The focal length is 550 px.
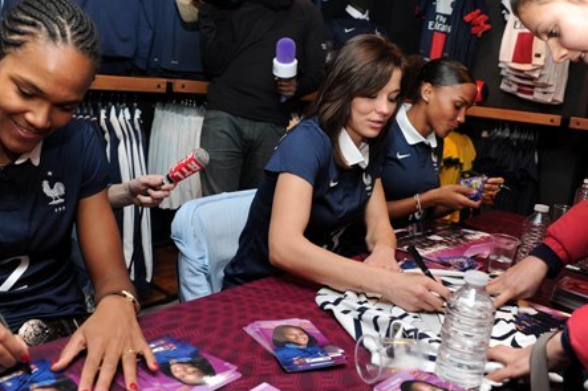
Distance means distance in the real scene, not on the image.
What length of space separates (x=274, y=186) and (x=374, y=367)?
0.77 m

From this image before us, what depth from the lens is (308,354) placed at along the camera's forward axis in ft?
3.34

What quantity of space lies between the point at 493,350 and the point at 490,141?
4.21m

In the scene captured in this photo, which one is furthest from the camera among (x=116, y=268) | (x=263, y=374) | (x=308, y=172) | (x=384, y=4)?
(x=384, y=4)

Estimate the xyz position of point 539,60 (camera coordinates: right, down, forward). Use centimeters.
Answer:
(200, -111, 459)

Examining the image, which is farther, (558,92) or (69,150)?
(558,92)

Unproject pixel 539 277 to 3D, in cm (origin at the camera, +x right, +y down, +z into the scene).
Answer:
(62, 21, 141)

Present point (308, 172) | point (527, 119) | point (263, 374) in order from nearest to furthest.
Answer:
point (263, 374)
point (308, 172)
point (527, 119)

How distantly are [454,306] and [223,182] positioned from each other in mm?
2287

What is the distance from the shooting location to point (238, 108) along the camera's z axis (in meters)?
3.25

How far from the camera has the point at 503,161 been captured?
4878mm

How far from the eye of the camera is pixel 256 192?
1.75 metres

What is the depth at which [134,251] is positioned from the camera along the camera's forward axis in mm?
3265

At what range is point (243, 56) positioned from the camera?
3.26 meters

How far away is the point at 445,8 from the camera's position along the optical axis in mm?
4999

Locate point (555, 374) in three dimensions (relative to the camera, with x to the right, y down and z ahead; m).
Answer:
(0.47, 0.32, 1.01)

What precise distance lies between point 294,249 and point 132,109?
2.36 meters

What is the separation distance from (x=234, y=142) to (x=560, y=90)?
3.02 m

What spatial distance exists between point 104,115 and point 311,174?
74.8 inches

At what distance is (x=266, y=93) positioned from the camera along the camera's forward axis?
3277mm

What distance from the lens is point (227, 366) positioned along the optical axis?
0.96 metres

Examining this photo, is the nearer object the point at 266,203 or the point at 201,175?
the point at 266,203

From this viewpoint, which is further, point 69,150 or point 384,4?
point 384,4
